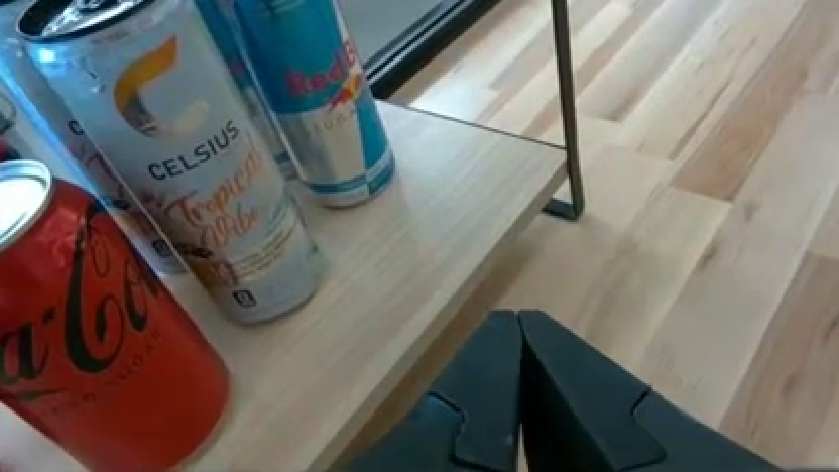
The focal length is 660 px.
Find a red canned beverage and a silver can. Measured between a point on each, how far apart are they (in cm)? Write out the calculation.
Red canned beverage: at (33, 295), depth ≈ 19.4 cm
Silver can: at (126, 57), depth ≈ 21.2 cm
Offset in the image plane ≈ 7.8 cm
Depth offset = 21.2 - 19.4 = 1.8 cm
Distance = sqrt(offset in the image plane^2 + depth offset^2) = sqrt(7.8^2 + 1.8^2) = 8.0 cm
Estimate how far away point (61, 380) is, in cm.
21.1
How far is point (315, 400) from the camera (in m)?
0.275
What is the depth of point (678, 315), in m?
0.320
